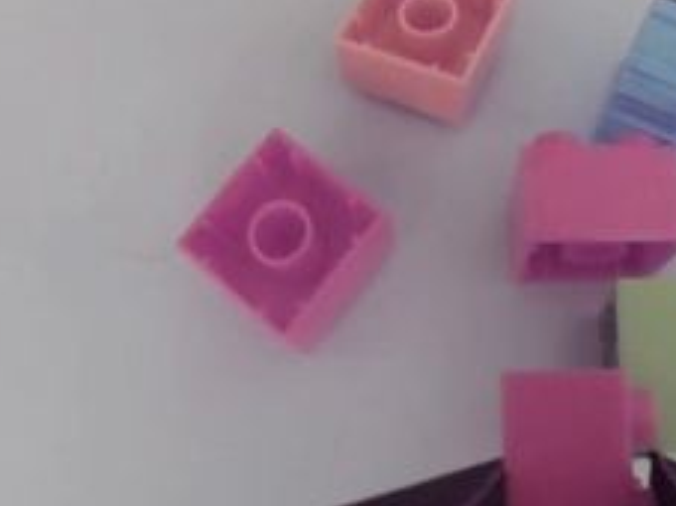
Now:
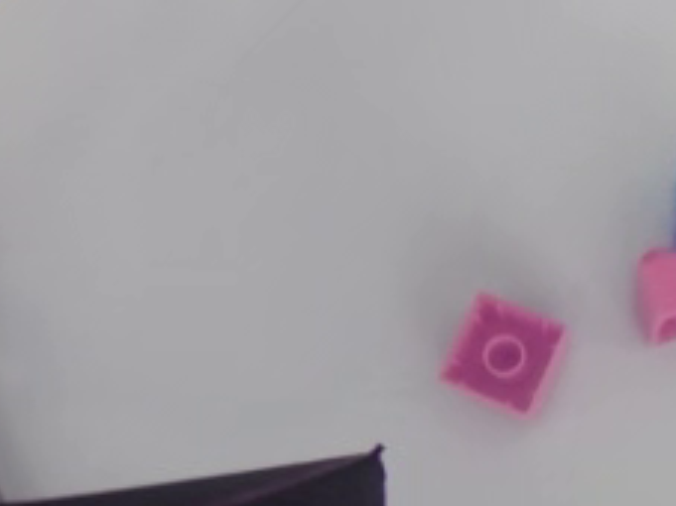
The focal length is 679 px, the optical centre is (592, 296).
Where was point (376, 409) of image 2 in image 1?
[103, 268]
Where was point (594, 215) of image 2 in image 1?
[488, 68]
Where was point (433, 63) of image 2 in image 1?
out of view
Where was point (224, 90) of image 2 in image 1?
out of view
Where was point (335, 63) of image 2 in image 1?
out of view
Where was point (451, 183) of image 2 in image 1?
out of view
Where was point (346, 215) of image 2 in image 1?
out of view
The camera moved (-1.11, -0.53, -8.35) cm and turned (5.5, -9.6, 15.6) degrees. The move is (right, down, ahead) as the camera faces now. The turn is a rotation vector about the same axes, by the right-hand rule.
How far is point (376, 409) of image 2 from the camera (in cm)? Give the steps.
Same point in image 1: (103, 268)
Lens distortion: too large to triangulate
Estimated depth ≈ 22.6 cm
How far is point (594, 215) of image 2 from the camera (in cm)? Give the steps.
Same point in image 1: (488, 68)
Lens distortion: too large to triangulate
Estimated depth ≈ 24.8 cm
